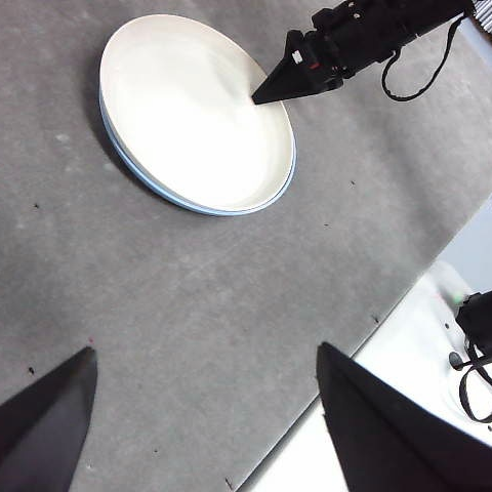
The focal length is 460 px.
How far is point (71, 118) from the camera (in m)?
0.398
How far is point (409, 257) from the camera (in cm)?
52.2
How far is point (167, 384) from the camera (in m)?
0.342
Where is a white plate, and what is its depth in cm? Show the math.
Position in the image: (186, 125)
Endpoints: (113, 35), (276, 198)
Size in pixels = √((276 − 113)² + (198 − 35)²) = 231 px
Real size ≈ 20.7 cm
Depth = focal length × real size ÷ size in pixels = 460 × 20.7 ÷ 231 = 41.2 cm
